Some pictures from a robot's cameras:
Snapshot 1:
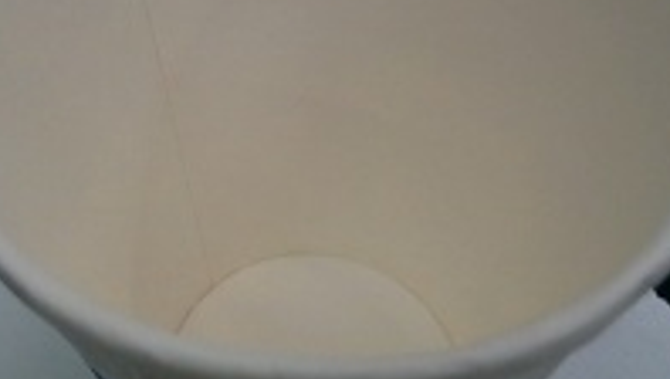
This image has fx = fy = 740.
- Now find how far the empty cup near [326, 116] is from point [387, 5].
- 2.1 centimeters
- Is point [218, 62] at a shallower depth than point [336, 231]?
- yes
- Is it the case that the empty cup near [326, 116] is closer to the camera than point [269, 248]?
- yes
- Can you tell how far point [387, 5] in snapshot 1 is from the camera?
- 9.9 centimeters
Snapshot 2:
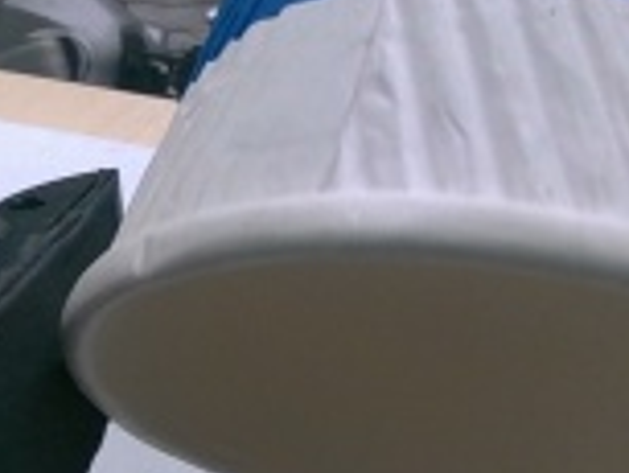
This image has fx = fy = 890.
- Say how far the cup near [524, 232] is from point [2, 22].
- 201.5 centimeters
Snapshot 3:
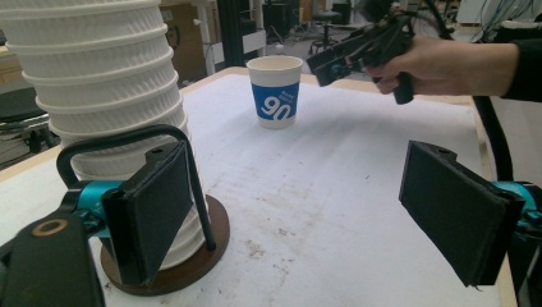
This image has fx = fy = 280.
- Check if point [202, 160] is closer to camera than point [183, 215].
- no
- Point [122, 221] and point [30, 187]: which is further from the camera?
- point [30, 187]
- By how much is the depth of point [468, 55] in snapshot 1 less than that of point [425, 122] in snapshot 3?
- 32.0 centimeters
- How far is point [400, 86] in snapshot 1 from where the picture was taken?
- 10.6 centimeters
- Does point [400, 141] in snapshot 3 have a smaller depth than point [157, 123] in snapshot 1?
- no
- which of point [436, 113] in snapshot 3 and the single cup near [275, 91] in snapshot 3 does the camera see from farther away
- point [436, 113] in snapshot 3
